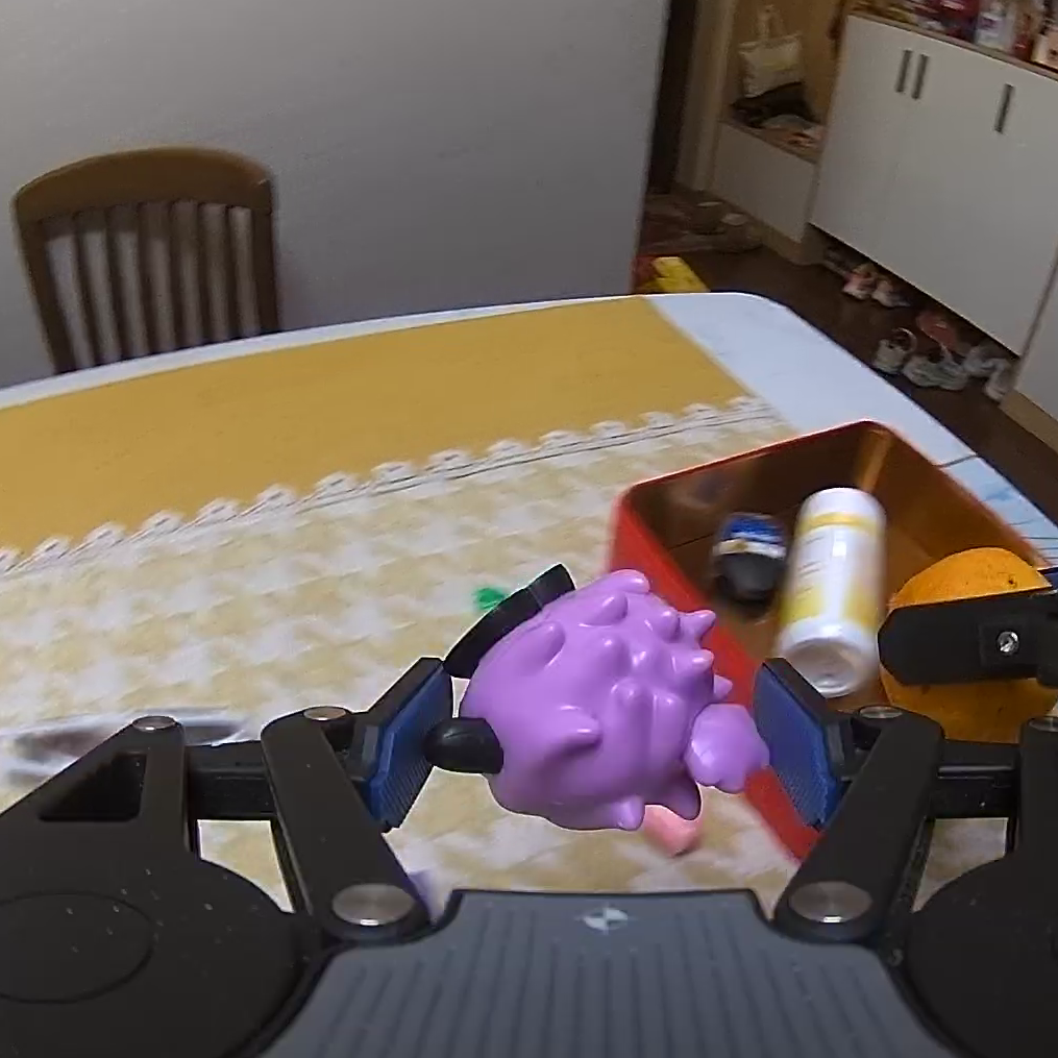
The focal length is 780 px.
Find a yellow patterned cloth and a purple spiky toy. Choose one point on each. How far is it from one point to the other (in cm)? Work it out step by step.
Yellow patterned cloth: pixel (91, 628), depth ≈ 32.9 cm
Purple spiky toy: pixel (601, 711), depth ≈ 12.3 cm
Difference across the image ≈ 26.1 cm
Depth difference = 32.9 - 12.3 = 20.6 cm
Distance = sqrt(difference across the image^2 + depth difference^2) = sqrt(26.1^2 + 20.6^2) = 33.3 cm
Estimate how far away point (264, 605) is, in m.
0.36
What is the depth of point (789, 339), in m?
0.64
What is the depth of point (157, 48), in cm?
85.4
